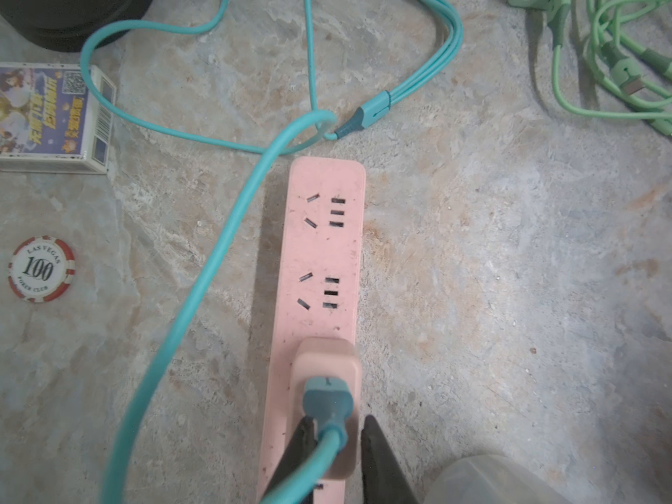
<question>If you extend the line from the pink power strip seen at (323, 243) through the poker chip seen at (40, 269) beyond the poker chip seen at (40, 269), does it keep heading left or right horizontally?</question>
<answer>left</answer>
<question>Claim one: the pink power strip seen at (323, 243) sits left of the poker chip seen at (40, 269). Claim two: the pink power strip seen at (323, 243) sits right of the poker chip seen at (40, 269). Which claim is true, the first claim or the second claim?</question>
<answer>the second claim</answer>
